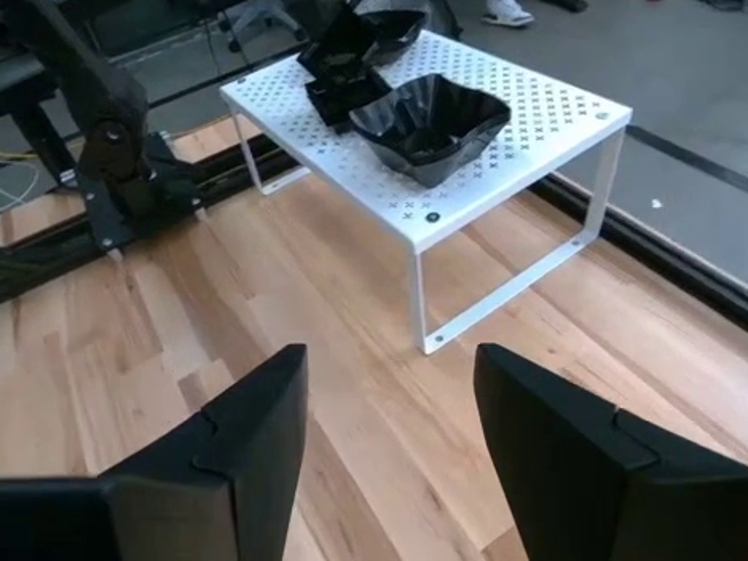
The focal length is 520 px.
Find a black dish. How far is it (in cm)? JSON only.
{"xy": [433, 123], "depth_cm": 40.4}
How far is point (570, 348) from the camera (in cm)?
41.9
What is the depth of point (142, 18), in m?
3.22
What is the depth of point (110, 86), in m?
0.50
